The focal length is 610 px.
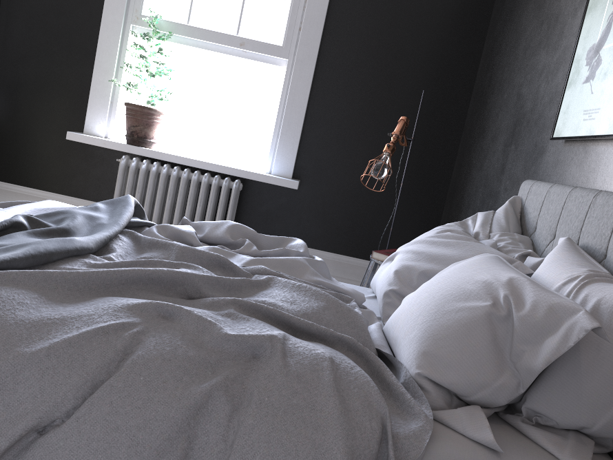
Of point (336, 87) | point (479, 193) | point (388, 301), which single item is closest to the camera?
point (388, 301)

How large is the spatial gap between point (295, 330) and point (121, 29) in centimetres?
419

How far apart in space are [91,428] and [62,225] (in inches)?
44.1

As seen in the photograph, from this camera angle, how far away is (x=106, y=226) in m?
2.47

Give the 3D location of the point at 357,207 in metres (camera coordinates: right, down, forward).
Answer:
(0.46, -0.20, 5.50)

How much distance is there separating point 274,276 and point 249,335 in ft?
2.09

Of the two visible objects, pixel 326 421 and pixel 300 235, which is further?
pixel 300 235

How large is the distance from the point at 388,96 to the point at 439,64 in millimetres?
517

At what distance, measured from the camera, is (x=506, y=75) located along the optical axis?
14.3 feet

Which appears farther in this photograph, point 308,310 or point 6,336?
point 308,310

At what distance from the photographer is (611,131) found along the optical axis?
8.03ft

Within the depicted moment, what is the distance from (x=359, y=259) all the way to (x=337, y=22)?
6.88 ft

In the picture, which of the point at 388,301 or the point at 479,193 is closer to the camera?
the point at 388,301

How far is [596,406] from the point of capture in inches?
63.2

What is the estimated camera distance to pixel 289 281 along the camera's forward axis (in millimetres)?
2179

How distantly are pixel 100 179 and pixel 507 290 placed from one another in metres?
4.57

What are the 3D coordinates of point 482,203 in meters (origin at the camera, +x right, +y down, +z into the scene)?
(1.24, -0.19, 4.28)

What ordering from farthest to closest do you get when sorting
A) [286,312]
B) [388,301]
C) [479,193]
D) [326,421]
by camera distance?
[479,193] → [388,301] → [286,312] → [326,421]

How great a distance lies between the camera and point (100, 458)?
1360 mm

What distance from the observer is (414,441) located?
1488 millimetres

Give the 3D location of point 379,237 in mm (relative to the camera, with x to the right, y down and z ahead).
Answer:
(660, 72, 5526)

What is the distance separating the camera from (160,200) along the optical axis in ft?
16.9

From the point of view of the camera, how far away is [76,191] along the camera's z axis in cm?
554
